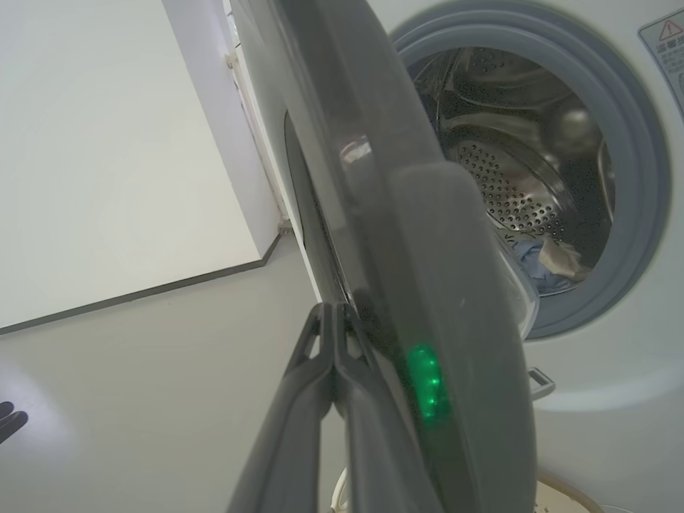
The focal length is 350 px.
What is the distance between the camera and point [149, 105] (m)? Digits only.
1.601
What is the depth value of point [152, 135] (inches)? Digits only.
64.6
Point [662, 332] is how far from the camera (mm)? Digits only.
295
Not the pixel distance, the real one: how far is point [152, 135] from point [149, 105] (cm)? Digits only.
12.6
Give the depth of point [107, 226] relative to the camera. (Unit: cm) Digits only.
177.3
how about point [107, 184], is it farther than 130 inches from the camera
No
